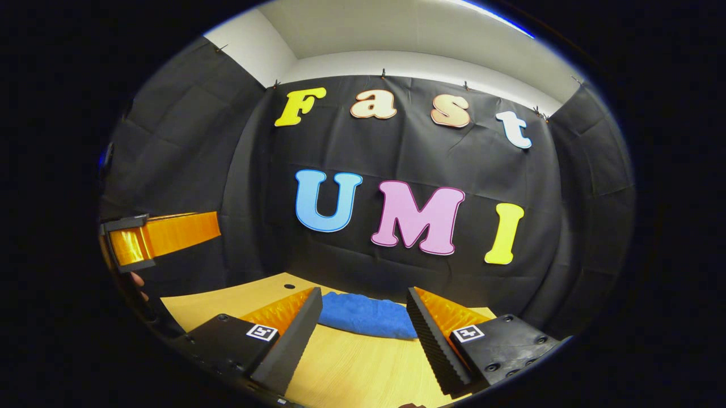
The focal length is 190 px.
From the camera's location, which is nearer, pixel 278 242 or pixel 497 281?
pixel 497 281

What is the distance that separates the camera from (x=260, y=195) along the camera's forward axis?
85.8 centimetres

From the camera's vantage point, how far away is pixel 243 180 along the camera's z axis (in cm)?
78.8

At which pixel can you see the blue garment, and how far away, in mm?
(366,315), 580 mm

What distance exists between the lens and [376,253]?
0.77 meters

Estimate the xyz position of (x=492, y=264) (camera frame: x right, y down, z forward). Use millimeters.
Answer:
(574, 288, 628)

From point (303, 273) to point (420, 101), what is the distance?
120.9cm

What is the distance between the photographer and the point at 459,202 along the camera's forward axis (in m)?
0.68

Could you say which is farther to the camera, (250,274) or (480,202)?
(250,274)

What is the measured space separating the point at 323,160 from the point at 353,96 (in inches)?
18.76

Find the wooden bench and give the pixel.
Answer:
(351,368)

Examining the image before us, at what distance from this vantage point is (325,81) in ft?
2.76

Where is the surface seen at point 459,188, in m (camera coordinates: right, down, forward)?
(0.406, -0.093, 0.690)

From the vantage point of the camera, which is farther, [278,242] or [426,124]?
[278,242]

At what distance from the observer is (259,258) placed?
86.3cm

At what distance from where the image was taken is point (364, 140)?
799 millimetres

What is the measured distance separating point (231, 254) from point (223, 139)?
72.5 cm

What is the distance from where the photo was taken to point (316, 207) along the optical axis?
2.686 feet

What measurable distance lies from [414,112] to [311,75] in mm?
751
